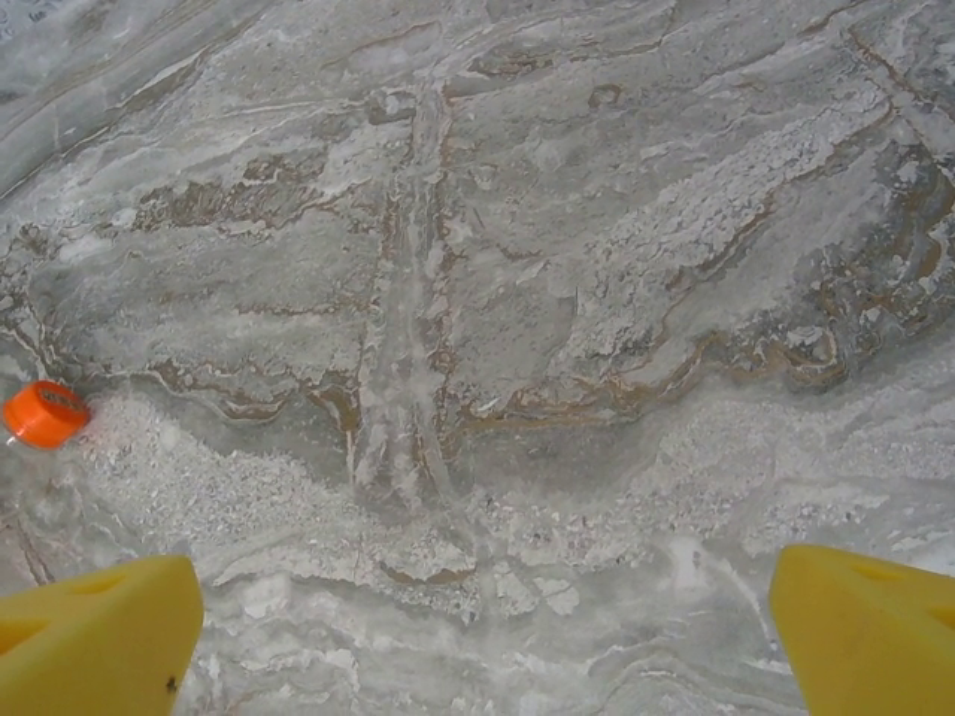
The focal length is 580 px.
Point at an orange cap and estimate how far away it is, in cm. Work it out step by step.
Position in the image: (45, 413)
Endpoints: (24, 390), (66, 440)
Size in pixels = sqrt((66 - 24)^2 + (440 - 390)^2) = 65 px
Physical size ≈ 3.0 cm
Distance = focal length * physical size / size in pixels = 580 * 3.0 / 65 = 26.8 cm
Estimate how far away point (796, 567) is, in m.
0.087
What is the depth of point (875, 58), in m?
0.223
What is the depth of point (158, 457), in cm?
27.8
